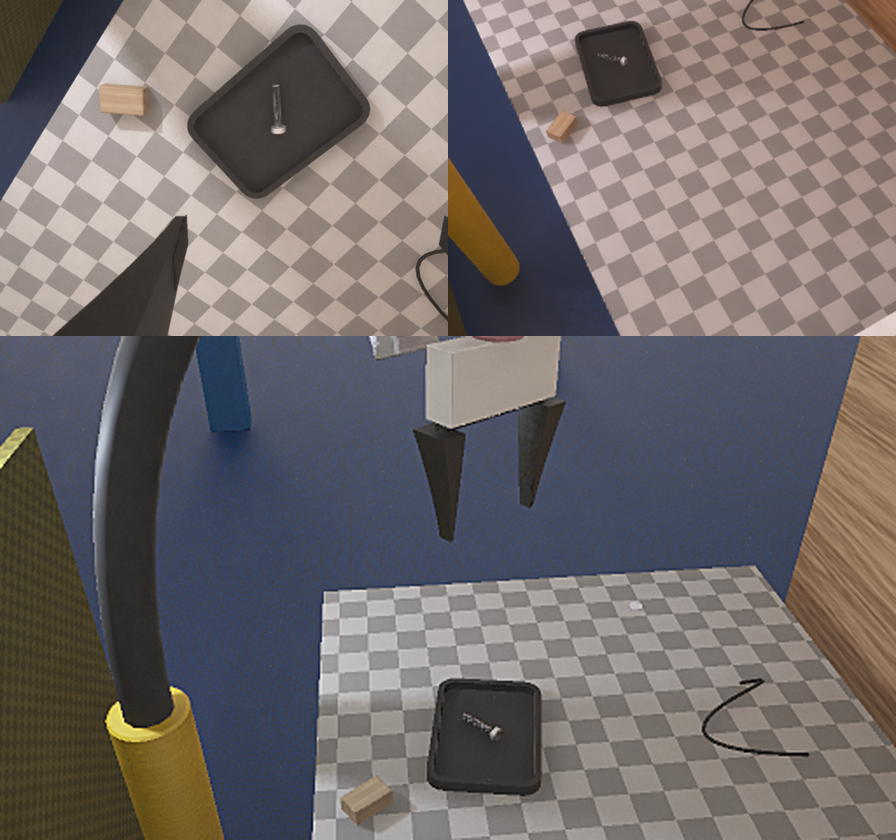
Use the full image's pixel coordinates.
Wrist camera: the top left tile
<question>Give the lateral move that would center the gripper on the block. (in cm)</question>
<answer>Roughly 14.9 cm to the left for the block.</answer>
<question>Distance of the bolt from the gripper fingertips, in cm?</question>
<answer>Distance is 25.0 cm.</answer>
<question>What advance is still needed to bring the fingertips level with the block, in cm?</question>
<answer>Close to 25.3 cm.</answer>
